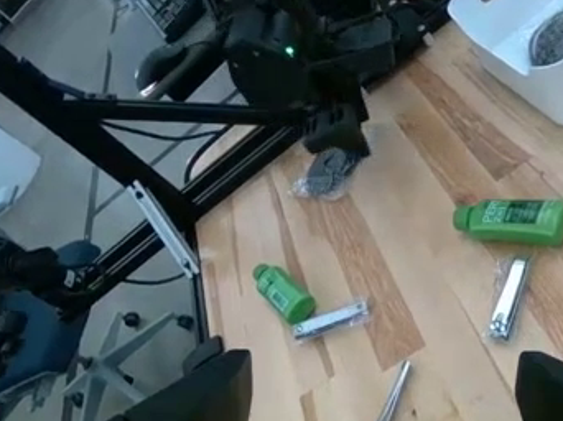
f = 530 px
**With the gripper held still, toward which side of the image should the small green bottle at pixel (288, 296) be moved to come in line with it?**
Right.

**Starting from the green cap at pixel (460, 219), which way in the image do you go to reach the small green bottle: up or down?**
Down.

**Given the small green bottle, is the green cap at pixel (460, 219) left or right of it in the image?**
Right.

**Would the gripper fingertips undershoot the green cap at pixel (460, 219) given a forward move of 0.3 meters? (yes/no)**
Yes.

**Hey, if I nudge the gripper 0.9 meters forward, are the fingertips going to end up short of the small green bottle? (yes/no)**
No.

